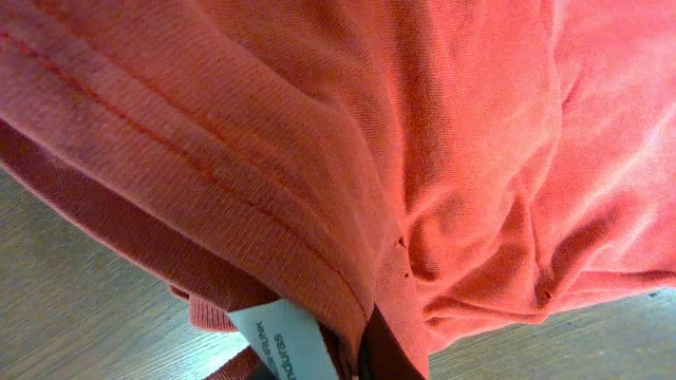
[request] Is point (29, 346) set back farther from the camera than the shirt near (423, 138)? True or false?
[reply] True
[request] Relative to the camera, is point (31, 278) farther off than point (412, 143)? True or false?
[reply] True
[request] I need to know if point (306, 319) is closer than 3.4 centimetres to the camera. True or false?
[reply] False
